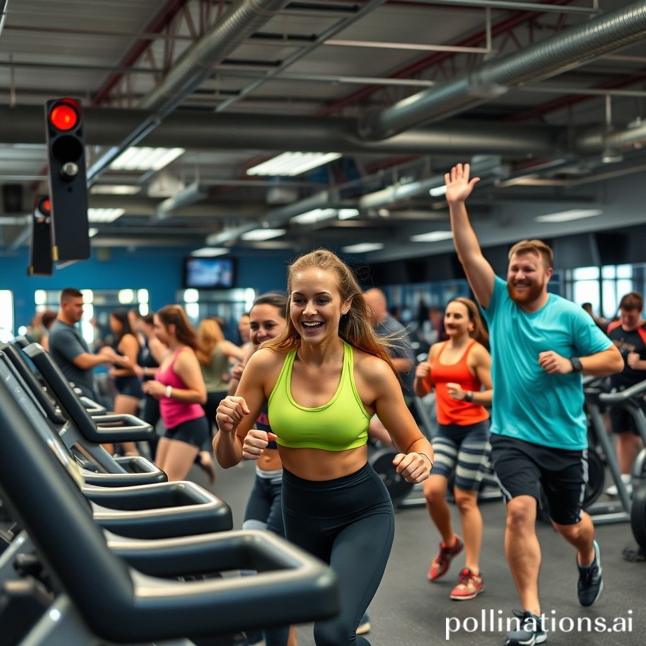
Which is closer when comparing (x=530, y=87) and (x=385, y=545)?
(x=385, y=545)

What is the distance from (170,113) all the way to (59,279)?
13.6m

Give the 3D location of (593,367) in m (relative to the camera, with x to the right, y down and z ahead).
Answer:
(1.09, 0.18, 3.58)

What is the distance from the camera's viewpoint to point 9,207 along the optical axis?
523 inches

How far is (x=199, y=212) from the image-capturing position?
48.3 ft

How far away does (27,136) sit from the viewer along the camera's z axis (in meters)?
7.32

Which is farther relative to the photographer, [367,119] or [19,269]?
[19,269]

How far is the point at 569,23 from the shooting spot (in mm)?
7199

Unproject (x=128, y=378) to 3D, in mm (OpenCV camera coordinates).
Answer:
(-1731, 496, 7891)

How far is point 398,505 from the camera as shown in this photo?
20.9 feet

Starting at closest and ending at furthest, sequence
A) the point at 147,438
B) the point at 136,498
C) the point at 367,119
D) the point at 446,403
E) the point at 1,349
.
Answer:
the point at 136,498
the point at 1,349
the point at 147,438
the point at 446,403
the point at 367,119

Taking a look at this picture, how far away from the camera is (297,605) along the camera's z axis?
1.02m

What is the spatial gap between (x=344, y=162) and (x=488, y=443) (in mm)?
7363

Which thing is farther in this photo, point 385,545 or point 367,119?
point 367,119

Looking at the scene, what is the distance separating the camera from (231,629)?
1.01 meters

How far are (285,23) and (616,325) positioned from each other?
150 inches

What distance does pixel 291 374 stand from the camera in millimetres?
2529

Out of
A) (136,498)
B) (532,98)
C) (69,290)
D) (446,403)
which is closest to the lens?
(136,498)

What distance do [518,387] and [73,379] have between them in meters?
3.68

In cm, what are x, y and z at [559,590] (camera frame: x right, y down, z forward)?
(116, 131, 436)

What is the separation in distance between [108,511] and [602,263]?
13.4 metres

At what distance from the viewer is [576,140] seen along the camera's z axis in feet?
29.9

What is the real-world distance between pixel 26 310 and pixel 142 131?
45.1 ft
